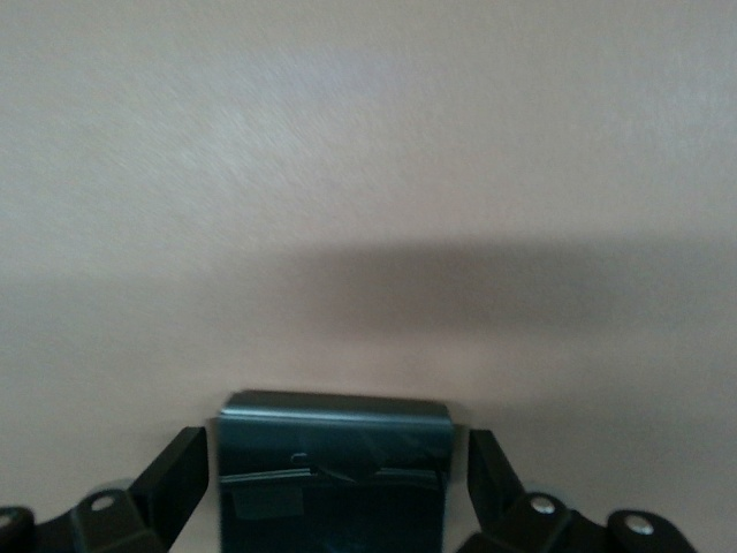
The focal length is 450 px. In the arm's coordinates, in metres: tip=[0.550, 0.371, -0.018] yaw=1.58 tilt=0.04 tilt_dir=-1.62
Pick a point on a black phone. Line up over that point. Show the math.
Black phone: at (334, 461)
Spot straight below the gripper: (342, 440)
Offset right in the image ~ 0.001 m
Offset up in the image ~ 0.009 m (measured parallel to the ground, though from here the point appears below the landing spot)
Image right, in the arm's axes = (cos(yaw), sin(yaw)) = (cos(1.58), sin(1.58)) = (-0.009, 1.000)
Image up, in the arm's axes = (-sin(yaw), cos(yaw)) = (-1.000, -0.009)
Move = offset right * image right + offset up * image up = 0.001 * (-0.009, 1.000) + 0.009 * (-1.000, -0.009) = (-0.009, 0.001) m
Goal = tip + move = (0.550, 0.371) + (-0.009, 0.001) = (0.541, 0.372) m
Length of the move = sqrt((-0.009)**2 + 0.001**2) = 0.009 m
Lined up before the move (within 0.02 m)? 0.009 < 0.02, so yes
